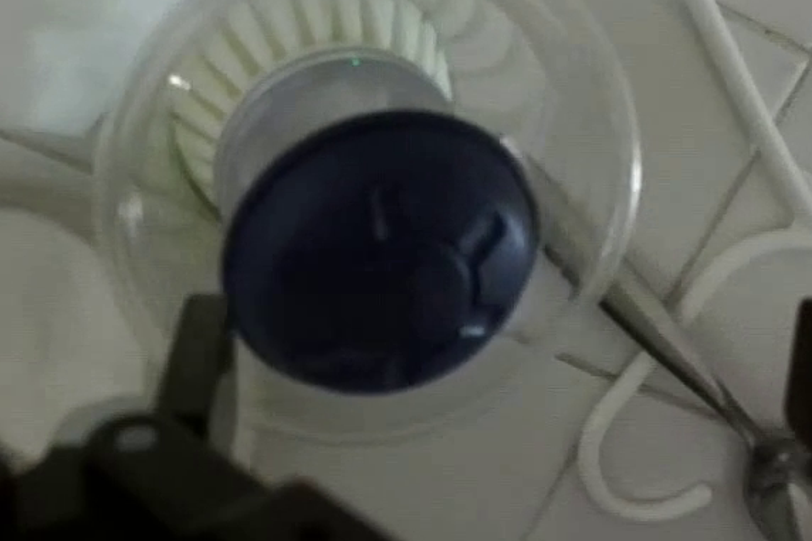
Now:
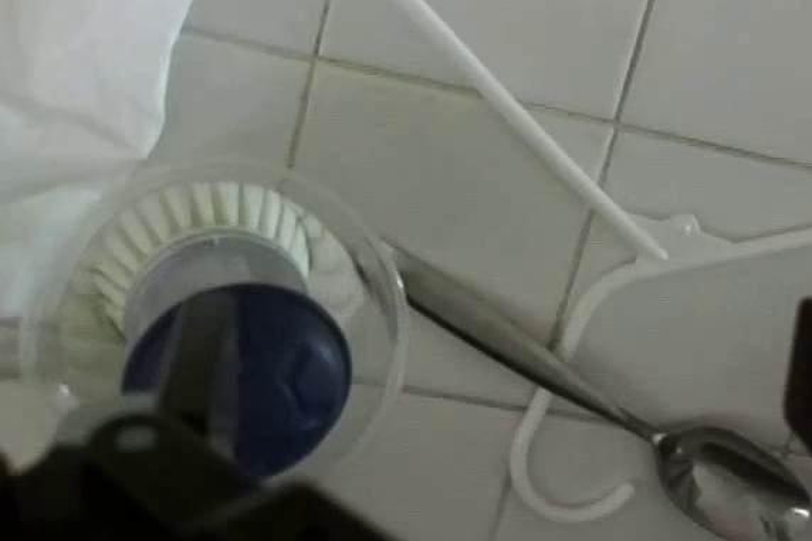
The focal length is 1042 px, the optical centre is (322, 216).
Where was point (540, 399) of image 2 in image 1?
[638, 367]
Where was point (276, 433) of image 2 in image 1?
[431, 336]
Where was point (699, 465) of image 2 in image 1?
[796, 479]
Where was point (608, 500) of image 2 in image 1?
[679, 501]
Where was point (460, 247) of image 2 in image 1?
[596, 166]
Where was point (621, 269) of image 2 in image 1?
[772, 232]
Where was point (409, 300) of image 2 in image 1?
hidden
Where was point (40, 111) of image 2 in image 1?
out of view
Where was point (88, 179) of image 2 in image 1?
out of view
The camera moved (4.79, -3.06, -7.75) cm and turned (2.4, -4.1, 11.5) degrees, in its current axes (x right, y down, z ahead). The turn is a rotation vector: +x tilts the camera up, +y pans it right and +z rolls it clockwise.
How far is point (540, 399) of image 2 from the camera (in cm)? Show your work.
Same point in image 1: (638, 367)
Lens distortion: small
With the camera's turn undone = (638, 367) rotated by (-2.4, 4.1, -11.5) degrees = (752, 340)
Disparity in x = 752 - 540 = 212 px
Pixels from centre = 752 - 322 = 430 px
Depth = (focal length · move right - pixels from centre · move ahead) / disparity = (1042 · 4.79 - 430 · (-7.75)) / 212 = (4991.18 - (-3332.5)) / 212 = 8323.68 / 212 = 39.3 cm
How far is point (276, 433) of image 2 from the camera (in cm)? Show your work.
Same point in image 1: (431, 336)
Lens distortion: small
With the camera's turn undone = (431, 336) rotated by (-2.4, 4.1, -11.5) degrees = (534, 350)
Disparity in x = 534 - 276 = 258 px
Pixels from centre = 534 - 322 = 212 px
Depth = (focal length · move right - pixels from centre · move ahead) / disparity = (1042 · 4.79 - 212 · (-7.75)) / 258 = (4991.18 - (-1643)) / 258 = 6634.18 / 258 = 25.7 cm
